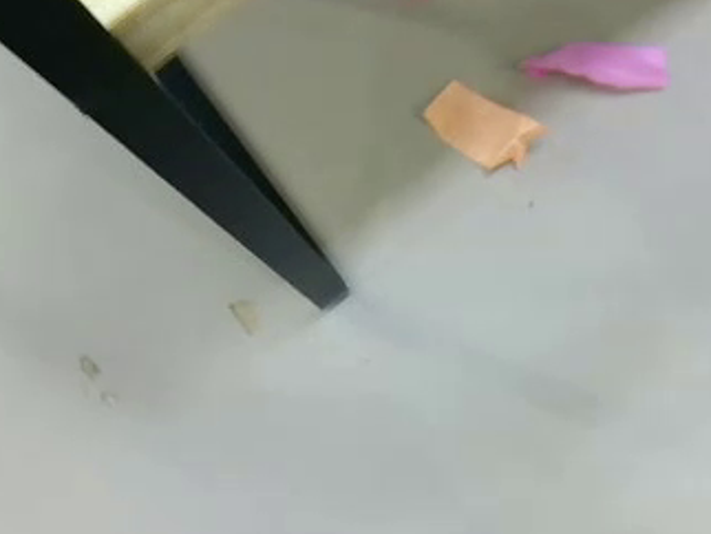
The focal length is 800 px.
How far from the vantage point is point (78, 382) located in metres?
0.27

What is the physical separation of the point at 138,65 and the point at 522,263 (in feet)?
0.54

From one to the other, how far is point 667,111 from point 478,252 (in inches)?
3.20

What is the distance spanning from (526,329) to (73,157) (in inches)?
7.03

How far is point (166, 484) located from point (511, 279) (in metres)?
0.13

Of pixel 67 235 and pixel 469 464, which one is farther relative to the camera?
pixel 67 235

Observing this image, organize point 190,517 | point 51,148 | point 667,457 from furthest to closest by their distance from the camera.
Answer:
1. point 51,148
2. point 190,517
3. point 667,457

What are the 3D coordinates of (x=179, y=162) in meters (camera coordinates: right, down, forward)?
(-0.031, -0.019, 0.140)

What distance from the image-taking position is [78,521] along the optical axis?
0.847 ft

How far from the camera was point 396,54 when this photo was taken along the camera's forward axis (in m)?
0.28

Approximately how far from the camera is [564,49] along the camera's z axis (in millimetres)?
265

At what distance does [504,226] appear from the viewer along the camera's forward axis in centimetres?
25.4

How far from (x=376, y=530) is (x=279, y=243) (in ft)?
0.33

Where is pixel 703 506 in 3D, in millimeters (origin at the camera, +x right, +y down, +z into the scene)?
(106, 70, 220)

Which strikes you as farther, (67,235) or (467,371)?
(67,235)

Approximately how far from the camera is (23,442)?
270 mm

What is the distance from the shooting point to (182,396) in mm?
261

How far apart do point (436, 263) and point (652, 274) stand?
2.71 inches

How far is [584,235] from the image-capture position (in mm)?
248

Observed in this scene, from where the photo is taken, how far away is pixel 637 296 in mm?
240

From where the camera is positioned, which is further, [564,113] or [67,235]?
[67,235]

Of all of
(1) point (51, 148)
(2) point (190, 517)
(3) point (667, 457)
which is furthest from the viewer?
(1) point (51, 148)

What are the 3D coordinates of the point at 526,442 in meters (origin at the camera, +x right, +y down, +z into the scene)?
(0.052, 0.053, 0.236)
